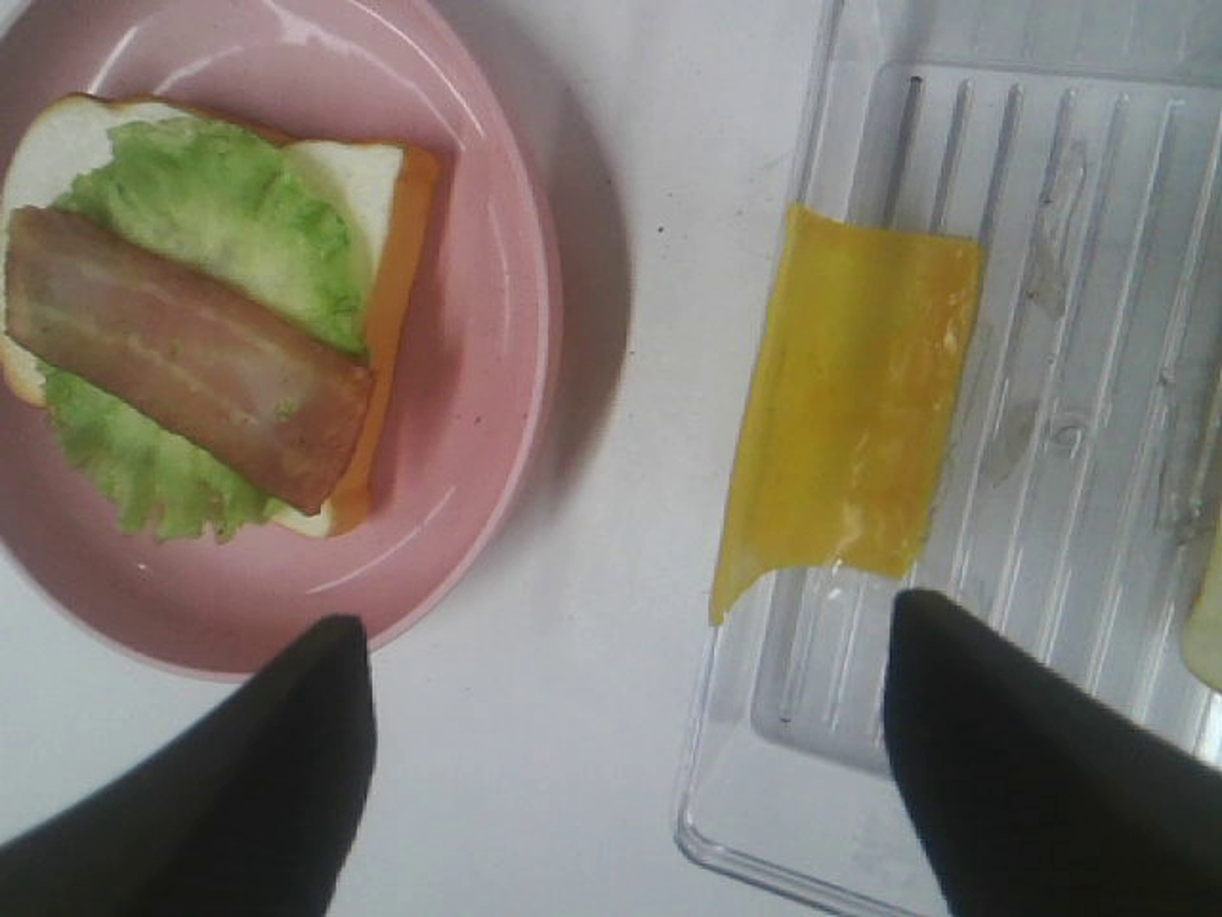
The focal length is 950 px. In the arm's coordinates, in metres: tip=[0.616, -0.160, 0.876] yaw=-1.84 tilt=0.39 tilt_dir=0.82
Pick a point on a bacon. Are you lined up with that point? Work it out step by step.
Bacon: at (167, 339)
Where the gripper would land: (732, 518)
Gap right in the picture ~ -0.170 m
Gap up in the picture ~ 0.025 m
Picture right, in the arm's axes = (cos(yaw), sin(yaw)) = (cos(-1.84), sin(-1.84)) = (-0.266, -0.964)
Picture up, in the arm's axes = (-sin(yaw), cos(yaw)) = (0.964, -0.266)
Move = gap right * picture right + gap up * picture up = -0.170 * (-0.266, -0.964) + 0.025 * (0.964, -0.266) = (0.069, 0.157) m
Target = tip + move = (0.616, -0.160) + (0.069, 0.157) = (0.685, -0.003) m
Distance to move = sqrt(0.069**2 + 0.157**2) = 0.171 m
Lined up (within 0.02 m)? 0.171 >= 0.02, so no
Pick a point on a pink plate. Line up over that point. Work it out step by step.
Pink plate: at (312, 67)
Where the gripper would land: (732, 518)
Gap right in the picture ~ -0.139 m
Gap up in the picture ~ 0.101 m
Picture right, in the arm's axes = (cos(yaw), sin(yaw)) = (cos(-1.84), sin(-1.84)) = (-0.266, -0.964)
Picture up, in the arm's axes = (-sin(yaw), cos(yaw)) = (0.964, -0.266)
Move = gap right * picture right + gap up * picture up = -0.139 * (-0.266, -0.964) + 0.101 * (0.964, -0.266) = (0.134, 0.107) m
Target = tip + move = (0.616, -0.160) + (0.134, 0.107) = (0.750, -0.053) m
Distance to move = sqrt(0.134**2 + 0.107**2) = 0.171 m
Lined up already (within 0.02 m)? 0.171 >= 0.02, so no
